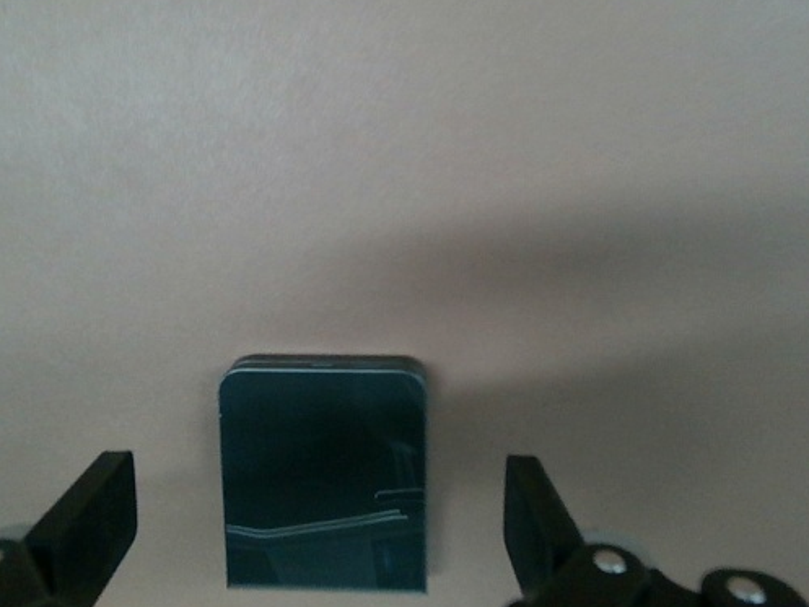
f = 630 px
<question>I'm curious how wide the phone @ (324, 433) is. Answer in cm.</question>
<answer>6.9 cm</answer>
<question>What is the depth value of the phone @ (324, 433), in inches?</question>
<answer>8.5 in</answer>
